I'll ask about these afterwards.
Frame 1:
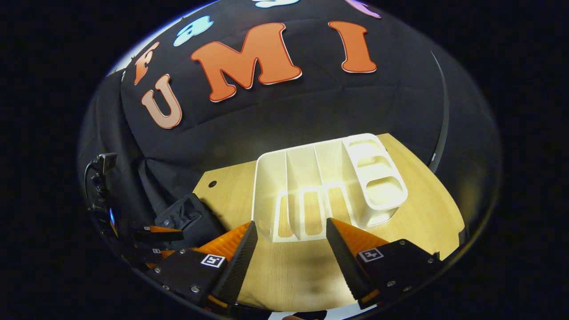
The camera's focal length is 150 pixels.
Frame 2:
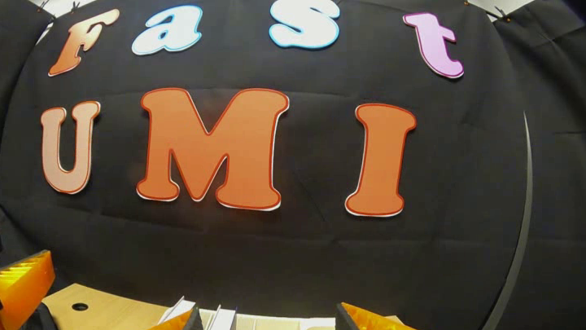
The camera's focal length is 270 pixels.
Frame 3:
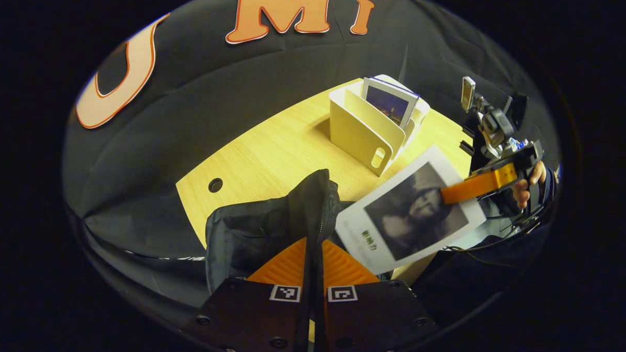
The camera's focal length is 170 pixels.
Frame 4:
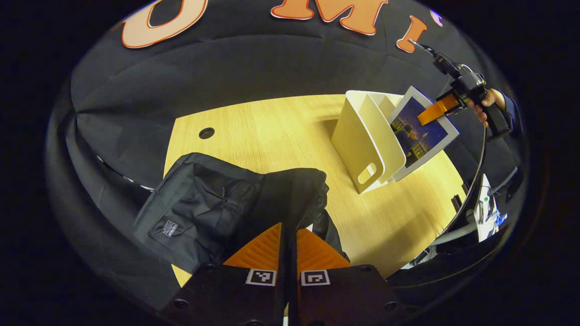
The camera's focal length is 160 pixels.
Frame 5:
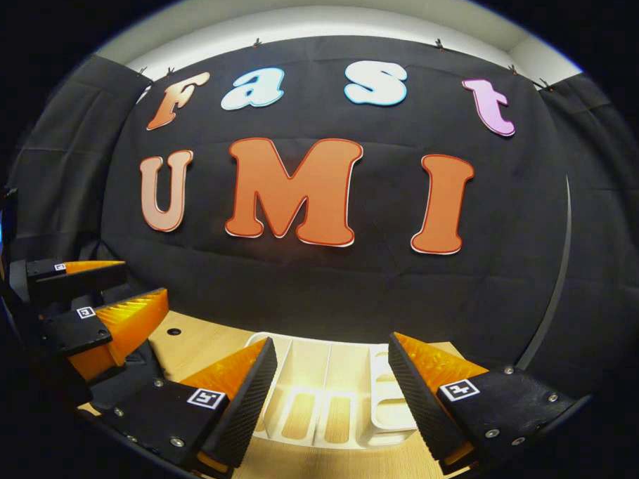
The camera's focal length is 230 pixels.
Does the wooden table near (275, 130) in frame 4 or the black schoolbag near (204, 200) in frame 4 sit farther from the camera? wooden table
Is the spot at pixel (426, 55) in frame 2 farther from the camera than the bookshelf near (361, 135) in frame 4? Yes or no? Yes.
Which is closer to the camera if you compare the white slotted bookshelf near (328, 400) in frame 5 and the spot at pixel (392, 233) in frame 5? white slotted bookshelf near (328, 400) in frame 5
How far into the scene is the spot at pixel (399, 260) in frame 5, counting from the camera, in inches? 22.2
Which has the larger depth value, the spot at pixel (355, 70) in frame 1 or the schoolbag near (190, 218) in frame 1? schoolbag near (190, 218) in frame 1
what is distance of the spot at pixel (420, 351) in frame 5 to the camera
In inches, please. 4.3
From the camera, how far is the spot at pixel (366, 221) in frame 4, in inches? 14.4
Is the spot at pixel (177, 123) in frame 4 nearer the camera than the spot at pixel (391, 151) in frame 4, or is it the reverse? spot at pixel (391, 151) in frame 4
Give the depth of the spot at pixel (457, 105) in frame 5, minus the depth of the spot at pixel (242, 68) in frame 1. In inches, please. 3.2
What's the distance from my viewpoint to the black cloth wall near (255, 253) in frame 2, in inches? 23.3
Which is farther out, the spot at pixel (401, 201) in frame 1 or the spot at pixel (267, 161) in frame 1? spot at pixel (267, 161) in frame 1
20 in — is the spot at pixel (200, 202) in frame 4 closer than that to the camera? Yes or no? Yes.
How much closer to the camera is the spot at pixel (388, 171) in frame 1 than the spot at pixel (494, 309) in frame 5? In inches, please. 11.0
